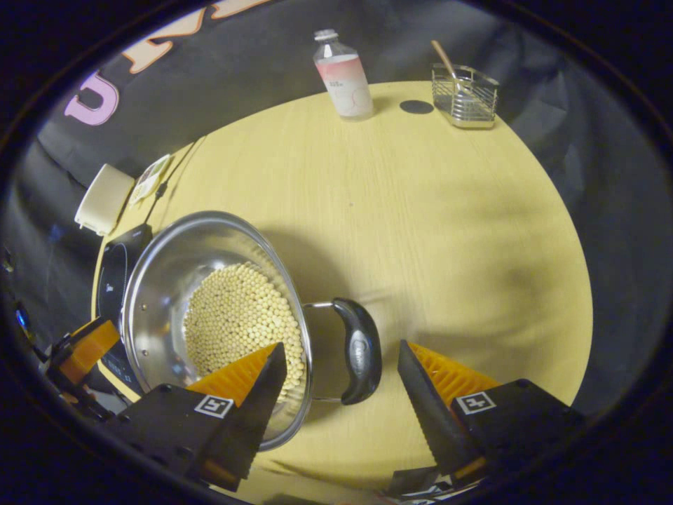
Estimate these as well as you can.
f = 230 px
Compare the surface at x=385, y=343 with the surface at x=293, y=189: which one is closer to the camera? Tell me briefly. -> That would be the surface at x=385, y=343.
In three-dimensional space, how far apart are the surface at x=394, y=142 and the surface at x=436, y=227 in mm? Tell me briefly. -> Roughly 155 millimetres.
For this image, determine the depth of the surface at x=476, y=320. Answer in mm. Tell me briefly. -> Somewhere near 168 millimetres.
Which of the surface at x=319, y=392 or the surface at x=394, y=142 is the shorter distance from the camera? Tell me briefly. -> The surface at x=319, y=392 is closer to the camera.
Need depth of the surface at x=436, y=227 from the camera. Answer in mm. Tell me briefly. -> Maybe 210 millimetres.
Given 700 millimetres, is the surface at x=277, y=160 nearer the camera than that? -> Yes
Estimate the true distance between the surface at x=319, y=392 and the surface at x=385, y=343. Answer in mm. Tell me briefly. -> Somewhere around 89 millimetres.
